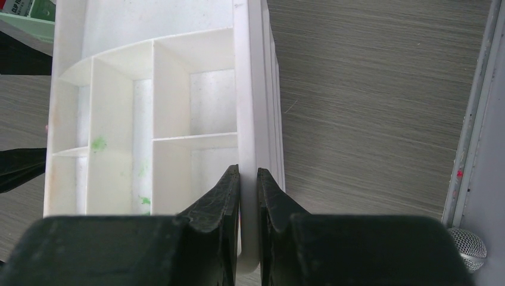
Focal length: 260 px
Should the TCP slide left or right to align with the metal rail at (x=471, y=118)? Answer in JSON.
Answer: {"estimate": "right"}
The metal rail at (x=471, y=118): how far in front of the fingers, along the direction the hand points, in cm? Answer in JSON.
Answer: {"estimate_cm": 17.1}
